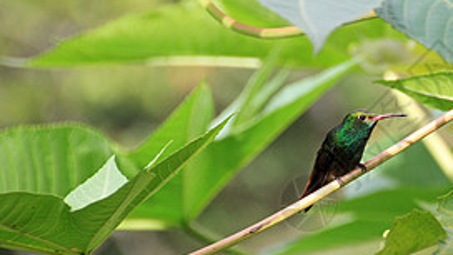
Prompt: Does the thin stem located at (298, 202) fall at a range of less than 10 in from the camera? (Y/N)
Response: N

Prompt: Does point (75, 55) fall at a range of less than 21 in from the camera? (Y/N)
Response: N

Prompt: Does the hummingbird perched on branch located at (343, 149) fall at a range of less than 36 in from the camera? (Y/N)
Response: Y

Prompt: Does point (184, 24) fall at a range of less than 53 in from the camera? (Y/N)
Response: Y

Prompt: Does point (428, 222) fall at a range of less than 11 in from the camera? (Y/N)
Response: N

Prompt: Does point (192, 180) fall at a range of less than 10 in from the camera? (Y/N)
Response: N

